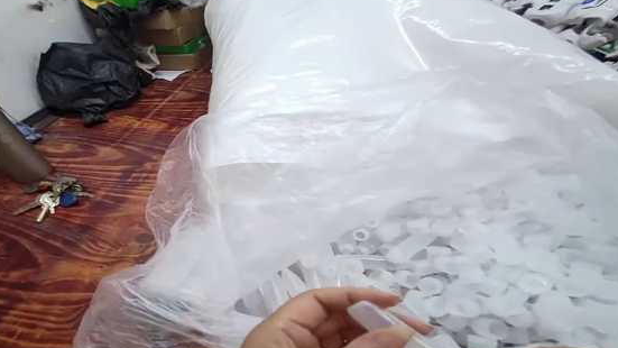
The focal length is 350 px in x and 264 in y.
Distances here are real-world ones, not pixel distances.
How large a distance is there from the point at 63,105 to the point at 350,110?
23.88 inches

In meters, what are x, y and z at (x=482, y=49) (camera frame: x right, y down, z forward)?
(0.168, -0.163, 0.422)

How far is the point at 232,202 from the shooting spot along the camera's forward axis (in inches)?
12.77

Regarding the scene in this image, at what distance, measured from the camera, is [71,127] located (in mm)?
639

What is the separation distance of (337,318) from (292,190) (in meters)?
0.143

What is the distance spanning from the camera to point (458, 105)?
14.47 inches

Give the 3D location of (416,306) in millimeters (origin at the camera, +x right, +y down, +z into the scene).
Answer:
(88, 146, 303)

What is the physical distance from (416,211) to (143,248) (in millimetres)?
307

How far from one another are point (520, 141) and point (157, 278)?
370 mm

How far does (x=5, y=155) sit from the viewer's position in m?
0.449

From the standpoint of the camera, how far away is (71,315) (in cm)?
30.3

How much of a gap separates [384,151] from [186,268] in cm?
20.0

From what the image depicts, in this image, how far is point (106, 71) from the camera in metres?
0.667

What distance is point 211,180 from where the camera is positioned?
0.318 meters

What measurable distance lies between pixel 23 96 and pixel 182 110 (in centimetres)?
31.3

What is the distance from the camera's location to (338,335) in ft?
0.708

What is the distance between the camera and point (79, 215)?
0.427m

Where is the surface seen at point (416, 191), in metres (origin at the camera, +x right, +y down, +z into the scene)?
(0.090, 0.021, 0.332)
